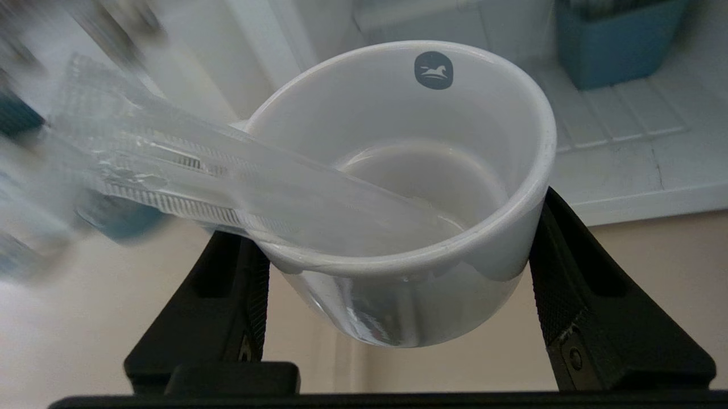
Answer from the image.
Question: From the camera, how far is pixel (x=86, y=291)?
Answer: 0.483 metres.

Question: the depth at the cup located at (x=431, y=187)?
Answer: 0.137 metres.

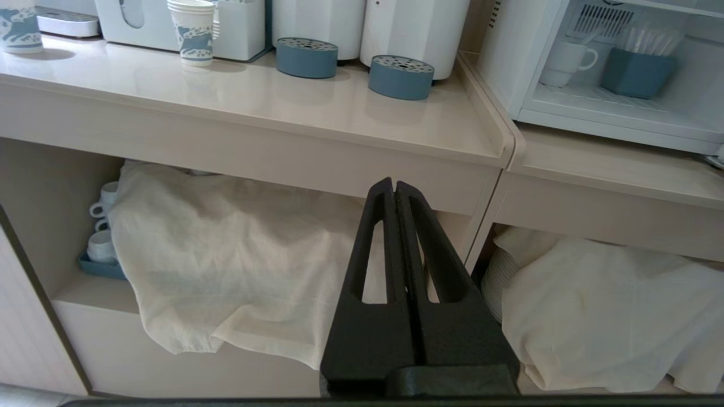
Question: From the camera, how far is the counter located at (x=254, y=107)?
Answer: 0.540 metres.

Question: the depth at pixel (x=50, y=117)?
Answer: 0.546 metres.

